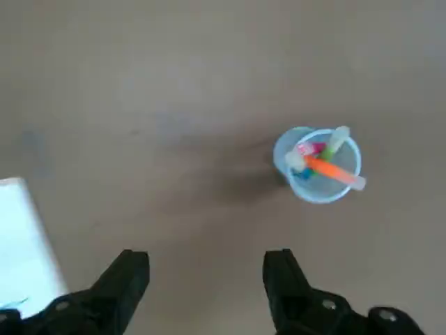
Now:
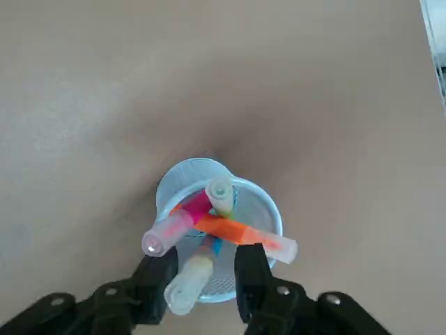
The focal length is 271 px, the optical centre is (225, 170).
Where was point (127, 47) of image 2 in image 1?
[300, 50]
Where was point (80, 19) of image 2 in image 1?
[283, 27]
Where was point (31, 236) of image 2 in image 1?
[202, 136]
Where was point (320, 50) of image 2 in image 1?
[412, 90]
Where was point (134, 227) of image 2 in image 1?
[256, 155]
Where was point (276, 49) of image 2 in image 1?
[384, 80]
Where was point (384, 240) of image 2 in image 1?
[408, 240]
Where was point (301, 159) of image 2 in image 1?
[372, 155]
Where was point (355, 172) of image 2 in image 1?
[405, 179]
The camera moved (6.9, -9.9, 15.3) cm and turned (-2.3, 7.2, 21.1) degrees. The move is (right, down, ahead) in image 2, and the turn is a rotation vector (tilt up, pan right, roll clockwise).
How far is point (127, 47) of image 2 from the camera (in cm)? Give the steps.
Same point in image 1: (300, 50)
Lens distortion: small
Without the rotation = (300, 50) rotated by (2.3, -7.2, -21.1) degrees = (216, 26)
Disparity in x = 216 - 127 = 89 px
Pixels from centre = 216 - 225 = -9 px
Depth = (focal length * move right - pixels from centre * move ahead) / disparity = (271 * 6.9 - (-9) * 15.3) / 89 = (1869.9 - (-137.7)) / 89 = 2007.6 / 89 = 22.6 cm
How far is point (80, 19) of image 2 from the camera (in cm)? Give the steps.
Same point in image 1: (283, 27)
Lens distortion: small
Without the rotation = (283, 27) rotated by (2.3, -7.2, -21.1) degrees = (192, 9)
Disparity in x = 192 - 80 = 112 px
Pixels from centre = 192 - 225 = -33 px
Depth = (focal length * move right - pixels from centre * move ahead) / disparity = (271 * 6.9 - (-33) * 15.3) / 112 = (1869.9 - (-504.9)) / 112 = 2374.8 / 112 = 21.2 cm
